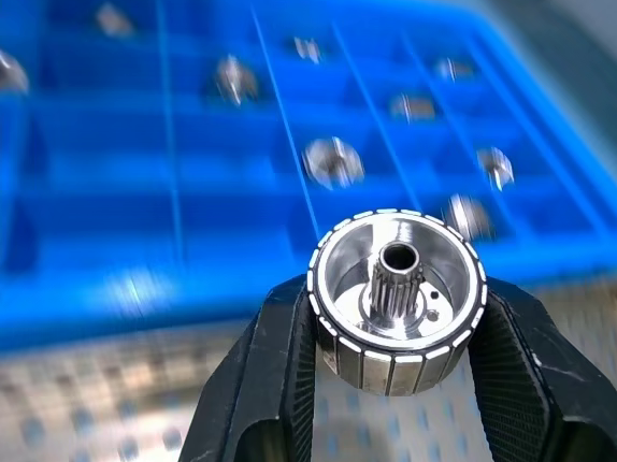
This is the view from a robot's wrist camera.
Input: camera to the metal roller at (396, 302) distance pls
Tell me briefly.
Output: Along the camera's viewing axis, the metal roller at (396, 302) is 8.2 cm out.
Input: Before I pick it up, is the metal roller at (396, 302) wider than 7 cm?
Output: No.
